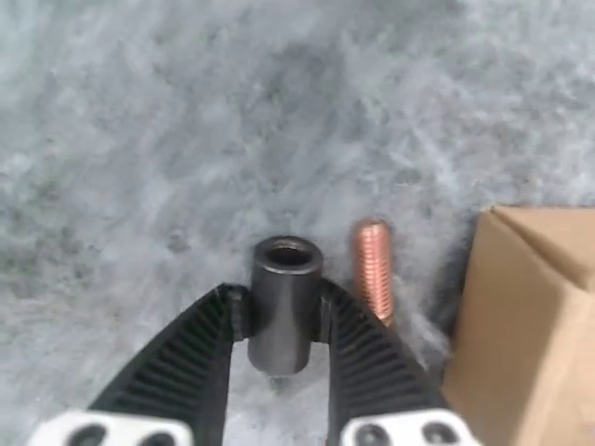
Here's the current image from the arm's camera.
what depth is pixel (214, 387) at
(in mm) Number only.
89

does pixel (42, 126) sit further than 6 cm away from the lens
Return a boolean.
true

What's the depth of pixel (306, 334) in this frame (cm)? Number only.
11.2

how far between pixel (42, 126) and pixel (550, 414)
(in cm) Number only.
13.0

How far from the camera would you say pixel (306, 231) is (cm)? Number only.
11.3

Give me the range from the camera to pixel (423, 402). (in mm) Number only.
81

